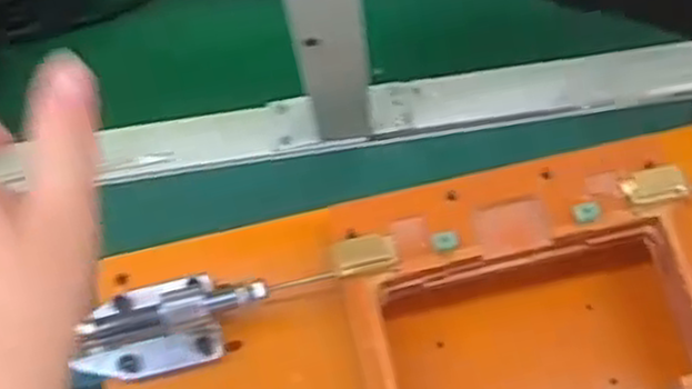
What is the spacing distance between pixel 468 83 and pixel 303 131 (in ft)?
0.413

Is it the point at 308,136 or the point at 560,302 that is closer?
the point at 560,302

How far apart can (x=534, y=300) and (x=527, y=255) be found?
0.074m

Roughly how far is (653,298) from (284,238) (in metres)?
0.233

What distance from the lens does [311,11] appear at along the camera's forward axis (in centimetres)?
46.4

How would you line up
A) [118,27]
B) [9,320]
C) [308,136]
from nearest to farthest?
1. [9,320]
2. [308,136]
3. [118,27]

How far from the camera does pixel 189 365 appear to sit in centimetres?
45.6

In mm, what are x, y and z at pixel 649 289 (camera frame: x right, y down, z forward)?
(192, 60, 495)

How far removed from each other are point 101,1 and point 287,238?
0.382m

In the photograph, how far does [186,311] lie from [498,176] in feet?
0.608

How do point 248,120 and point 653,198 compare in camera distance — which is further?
point 248,120

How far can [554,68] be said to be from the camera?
608 mm

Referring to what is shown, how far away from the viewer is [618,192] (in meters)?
0.443

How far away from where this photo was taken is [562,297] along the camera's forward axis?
51.0 cm

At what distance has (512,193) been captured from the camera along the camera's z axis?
45.4cm

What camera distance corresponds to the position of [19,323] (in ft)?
0.891

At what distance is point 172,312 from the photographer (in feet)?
1.415

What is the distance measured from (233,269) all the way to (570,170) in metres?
0.202

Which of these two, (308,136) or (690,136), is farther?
(308,136)

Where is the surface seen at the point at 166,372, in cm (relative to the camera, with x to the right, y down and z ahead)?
(-9.6, 9.7, 45.6)

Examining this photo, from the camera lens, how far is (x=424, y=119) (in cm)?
60.3

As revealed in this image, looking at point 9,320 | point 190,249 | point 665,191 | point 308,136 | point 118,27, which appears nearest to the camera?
point 9,320

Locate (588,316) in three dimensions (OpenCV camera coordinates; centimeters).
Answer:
(15.7, 7.9, 51.1)
